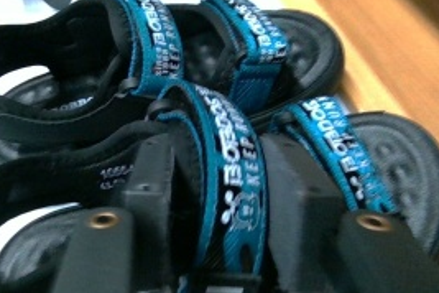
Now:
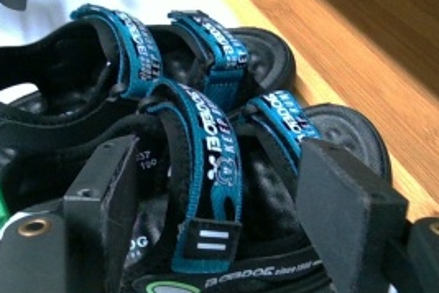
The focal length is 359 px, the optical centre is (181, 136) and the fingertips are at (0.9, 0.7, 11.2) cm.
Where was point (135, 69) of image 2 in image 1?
[149, 63]
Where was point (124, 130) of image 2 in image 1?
[130, 138]
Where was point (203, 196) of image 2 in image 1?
[213, 244]
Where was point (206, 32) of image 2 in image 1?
[239, 16]
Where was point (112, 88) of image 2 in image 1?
[122, 82]
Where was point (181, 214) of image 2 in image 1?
[187, 261]
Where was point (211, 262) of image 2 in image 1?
out of view
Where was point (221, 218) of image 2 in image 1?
[235, 270]
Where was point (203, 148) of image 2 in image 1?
[218, 182]
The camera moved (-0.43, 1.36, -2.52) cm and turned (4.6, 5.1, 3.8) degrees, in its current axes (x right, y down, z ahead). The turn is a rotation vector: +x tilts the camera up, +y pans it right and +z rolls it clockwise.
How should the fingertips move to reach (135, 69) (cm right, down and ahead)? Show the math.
Match in image 1: (149, 63)
Lens distortion: small
With the camera's turn undone = (149, 63) rotated by (-4.6, -5.1, -3.8) degrees = (113, 95)
Parallax in y = 95 - 69 = 26 px
Pixels from centre = 95 - 136 = -41 px
Depth = (focal length × move down - pixels from centre × move ahead) / parallax = (359 × 1.36 - (-41) × (-2.52)) / 26 = (488.24 - 103.32) / 26 = 384.92 / 26 = 14.8 cm
Right of the camera = (x - centre x) × depth / focal length = (135 - 181) × 14.8 / 359 = -1.9 cm
Down from the camera = (y - centre y) × depth / focal length = (69 - 136) × 14.8 / 359 = -2.8 cm
From the fingertips = (right, down, depth) - fingertips = (-1.9, -2.8, 14.8) - (0.9, 0.7, 11.2) = (-2.8, -3.5, 3.6) cm
Would closing now pinch that exact spot? no
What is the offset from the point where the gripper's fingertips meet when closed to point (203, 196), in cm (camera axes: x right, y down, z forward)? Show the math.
Match in image 1: (213, 244)
Lens distortion: small
With the camera's turn undone = (213, 244) rotated by (-4.6, -5.1, -3.8) degrees = (190, 274)
Parallax in y = 274 - 196 = 78 px
Pixels from centre = 274 - 136 = 138 px
Depth = (focal length × move down - pixels from centre × move ahead) / parallax = (359 × 1.36 - 138 × (-2.52)) / 78 = (488.24 - (-347.76)) / 78 = 836 / 78 = 10.7 cm
Right of the camera = (x - centre x) × depth / focal length = (203 - 181) × 10.7 / 359 = 0.7 cm
Down from the camera = (y - centre y) × depth / focal length = (196 - 136) × 10.7 / 359 = 1.8 cm
From the fingertips = (right, down, depth) - fingertips = (0.7, 1.8, 10.7) - (0.9, 0.7, 11.2) = (-0.2, 1.1, -0.5) cm
Would closing now pinch that exact spot? yes
